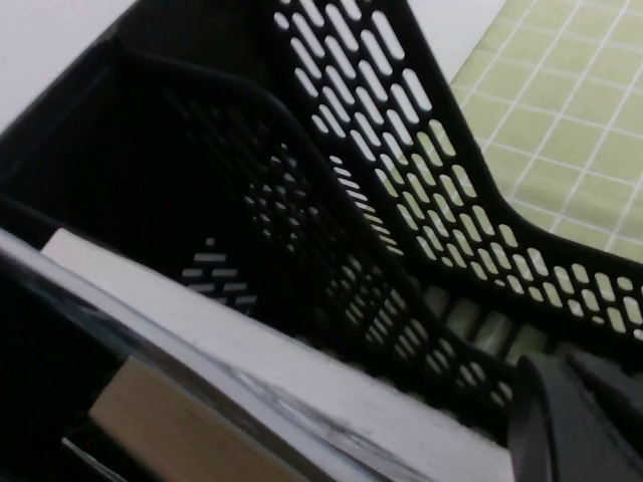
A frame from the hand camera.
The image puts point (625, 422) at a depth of 0.088 meters.
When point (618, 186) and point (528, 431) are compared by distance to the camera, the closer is point (528, 431).
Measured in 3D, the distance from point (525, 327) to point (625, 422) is 0.303 meters.
